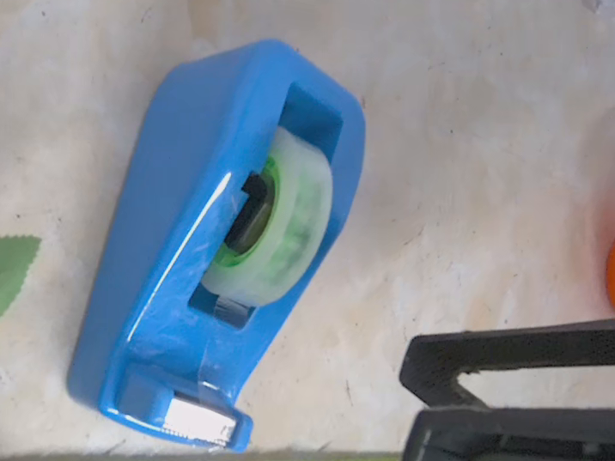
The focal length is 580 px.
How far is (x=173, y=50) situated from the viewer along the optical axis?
197 mm

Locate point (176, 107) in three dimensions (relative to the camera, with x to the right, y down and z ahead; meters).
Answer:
(-0.041, -0.036, 0.177)

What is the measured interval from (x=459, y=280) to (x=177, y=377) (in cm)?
18.9

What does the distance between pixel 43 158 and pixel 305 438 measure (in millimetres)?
157

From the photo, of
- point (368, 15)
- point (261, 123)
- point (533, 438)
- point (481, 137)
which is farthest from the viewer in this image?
point (481, 137)

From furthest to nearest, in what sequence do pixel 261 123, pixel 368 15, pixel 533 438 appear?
pixel 368 15 → pixel 261 123 → pixel 533 438

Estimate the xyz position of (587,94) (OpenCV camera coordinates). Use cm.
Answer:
(14.9, -7.2, 39.6)

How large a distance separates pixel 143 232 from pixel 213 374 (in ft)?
0.152

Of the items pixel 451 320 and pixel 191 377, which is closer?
pixel 191 377

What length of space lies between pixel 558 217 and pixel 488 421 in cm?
27.1

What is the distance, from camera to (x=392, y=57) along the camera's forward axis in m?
0.278

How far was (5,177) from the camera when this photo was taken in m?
0.157

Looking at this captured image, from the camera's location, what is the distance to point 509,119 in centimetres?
34.4

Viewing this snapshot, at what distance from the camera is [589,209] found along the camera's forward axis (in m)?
0.405

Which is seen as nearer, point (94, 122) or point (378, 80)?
point (94, 122)

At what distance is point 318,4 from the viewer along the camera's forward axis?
0.245 metres

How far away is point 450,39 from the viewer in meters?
0.307

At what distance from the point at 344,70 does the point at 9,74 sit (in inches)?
5.64

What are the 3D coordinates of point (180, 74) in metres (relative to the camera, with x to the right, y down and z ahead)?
(-0.041, -0.047, 0.183)

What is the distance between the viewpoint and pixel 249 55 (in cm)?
16.5

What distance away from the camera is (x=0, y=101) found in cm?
15.5

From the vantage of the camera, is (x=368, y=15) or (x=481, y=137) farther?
(x=481, y=137)

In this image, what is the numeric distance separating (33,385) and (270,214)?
8.9cm
